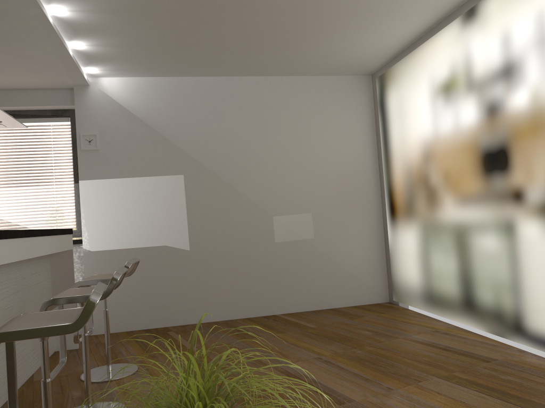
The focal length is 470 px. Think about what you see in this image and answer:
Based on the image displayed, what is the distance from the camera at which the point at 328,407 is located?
268 cm

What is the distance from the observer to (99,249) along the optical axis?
5.03 meters

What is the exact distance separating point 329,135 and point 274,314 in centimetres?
218

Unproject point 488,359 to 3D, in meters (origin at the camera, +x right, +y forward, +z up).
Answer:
(1.51, 3.30, -1.09)

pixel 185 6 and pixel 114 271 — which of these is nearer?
pixel 185 6

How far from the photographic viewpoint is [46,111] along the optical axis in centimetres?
524

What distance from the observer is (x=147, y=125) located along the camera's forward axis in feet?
17.0

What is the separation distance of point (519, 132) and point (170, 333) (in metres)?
3.63

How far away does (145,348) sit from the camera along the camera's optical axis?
4.29 metres

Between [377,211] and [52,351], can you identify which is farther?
[377,211]

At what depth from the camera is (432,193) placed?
4517mm

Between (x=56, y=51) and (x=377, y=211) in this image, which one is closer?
(x=56, y=51)

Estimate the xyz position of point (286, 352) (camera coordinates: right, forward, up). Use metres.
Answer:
(0.11, 3.83, -1.21)

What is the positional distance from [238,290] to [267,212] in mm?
944

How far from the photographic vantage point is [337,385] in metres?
3.00

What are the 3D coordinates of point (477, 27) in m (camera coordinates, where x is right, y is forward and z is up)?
(1.61, 3.72, 1.39)

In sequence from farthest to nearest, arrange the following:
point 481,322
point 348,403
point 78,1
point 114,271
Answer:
point 114,271, point 481,322, point 78,1, point 348,403

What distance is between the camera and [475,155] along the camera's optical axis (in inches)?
151

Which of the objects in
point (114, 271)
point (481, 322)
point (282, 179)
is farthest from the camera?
point (282, 179)

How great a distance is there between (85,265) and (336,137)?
3.16 meters

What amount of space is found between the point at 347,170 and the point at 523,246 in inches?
99.4

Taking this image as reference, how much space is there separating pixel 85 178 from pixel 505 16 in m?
4.17

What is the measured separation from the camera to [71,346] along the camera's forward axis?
4.43 m
